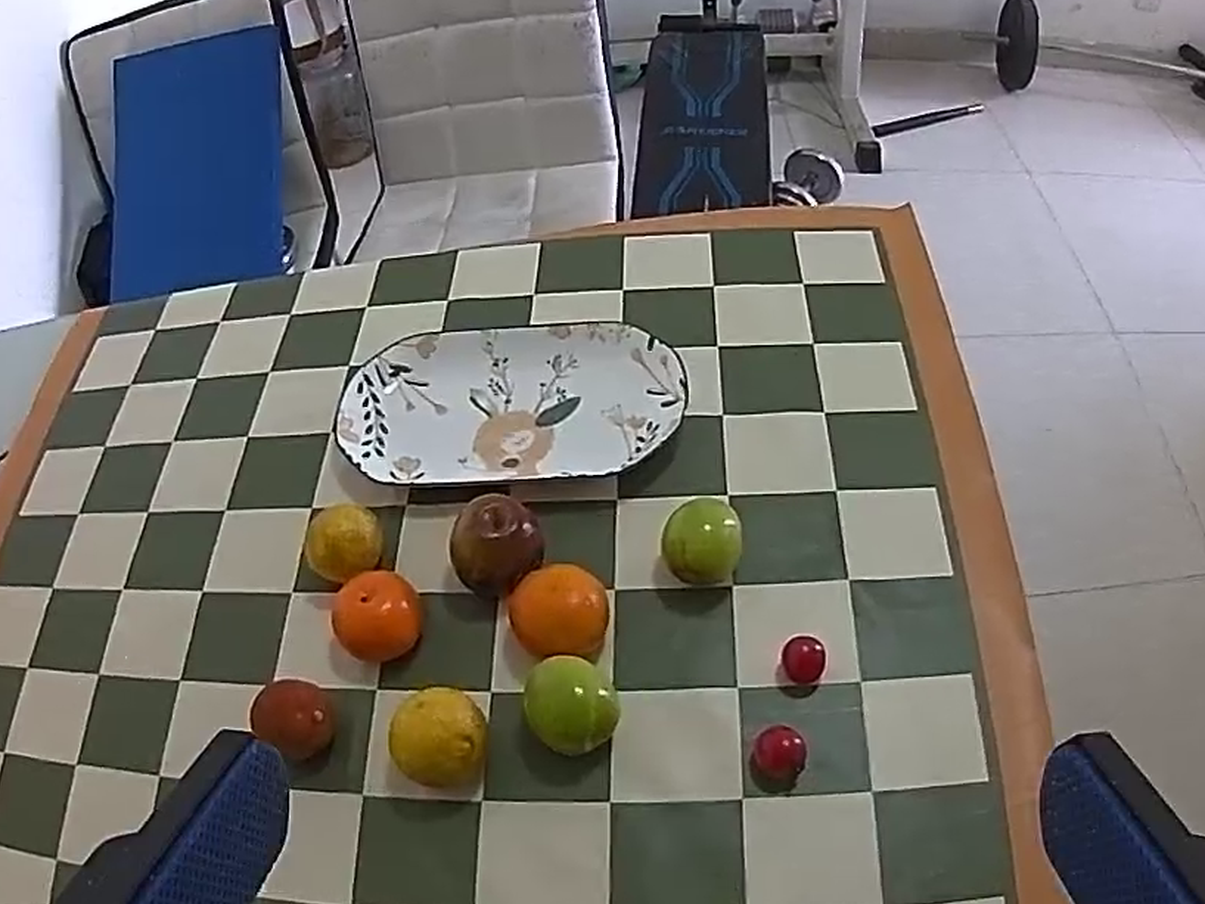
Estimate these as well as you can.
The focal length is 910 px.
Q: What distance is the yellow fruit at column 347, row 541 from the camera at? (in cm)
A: Around 60.4 cm.
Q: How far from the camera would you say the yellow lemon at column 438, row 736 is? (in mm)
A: Depth: 512 mm.
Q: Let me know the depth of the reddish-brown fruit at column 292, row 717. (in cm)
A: Approximately 52.8 cm.
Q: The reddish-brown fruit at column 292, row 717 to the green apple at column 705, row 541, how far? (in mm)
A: Looks like 291 mm.
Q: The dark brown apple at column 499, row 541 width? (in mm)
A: Roughly 66 mm.
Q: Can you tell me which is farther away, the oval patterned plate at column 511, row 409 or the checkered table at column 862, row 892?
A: My answer is the oval patterned plate.
